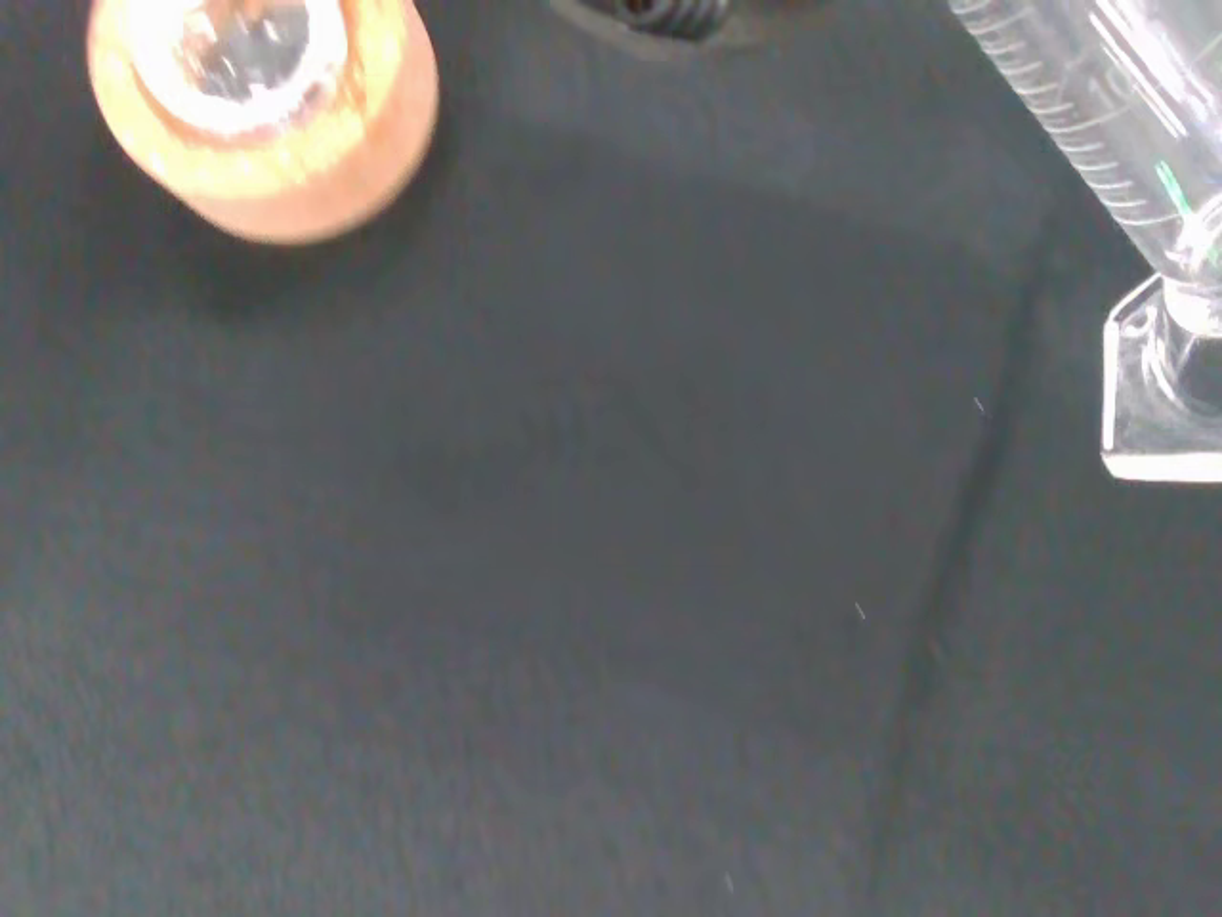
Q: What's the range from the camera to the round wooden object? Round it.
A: Roughly 11 inches
